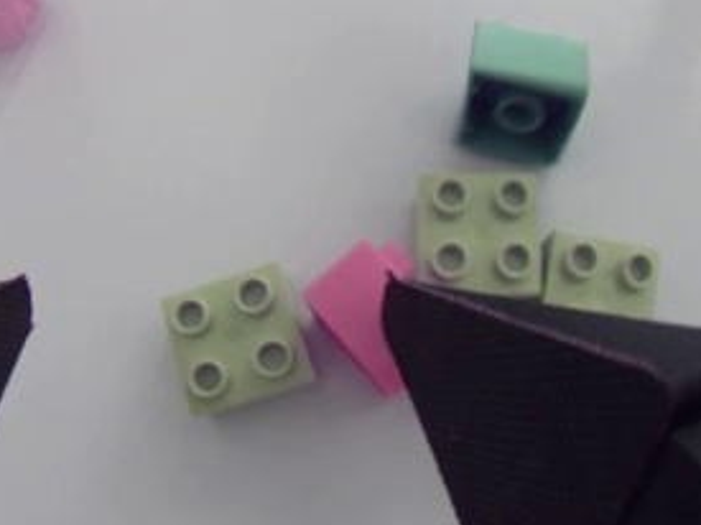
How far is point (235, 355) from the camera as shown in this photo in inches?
5.28

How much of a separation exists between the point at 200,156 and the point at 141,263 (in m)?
0.037

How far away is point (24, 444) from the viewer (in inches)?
5.82

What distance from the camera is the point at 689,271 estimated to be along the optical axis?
154 millimetres

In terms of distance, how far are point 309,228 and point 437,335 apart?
7.7cm

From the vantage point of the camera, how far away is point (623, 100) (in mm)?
168

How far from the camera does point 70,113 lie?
175mm

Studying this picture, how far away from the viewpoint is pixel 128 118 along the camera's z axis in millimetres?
174

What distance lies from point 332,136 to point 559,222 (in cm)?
7.2

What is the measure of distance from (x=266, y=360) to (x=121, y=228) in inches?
2.61

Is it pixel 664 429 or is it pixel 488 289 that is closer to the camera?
pixel 664 429

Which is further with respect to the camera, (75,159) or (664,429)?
(75,159)

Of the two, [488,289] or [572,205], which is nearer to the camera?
[488,289]

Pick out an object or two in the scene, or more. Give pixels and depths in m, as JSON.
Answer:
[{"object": "green brick", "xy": [526, 87], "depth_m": 0.134}, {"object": "lime brick", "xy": [240, 335], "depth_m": 0.135}, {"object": "red brick", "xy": [358, 314], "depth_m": 0.117}]

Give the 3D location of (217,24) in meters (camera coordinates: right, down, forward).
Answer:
(-0.044, -0.081, 0.181)

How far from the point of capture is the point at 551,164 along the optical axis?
0.536ft

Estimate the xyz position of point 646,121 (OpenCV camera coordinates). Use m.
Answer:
(0.097, -0.039, 0.166)

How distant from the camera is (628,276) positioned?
132 millimetres
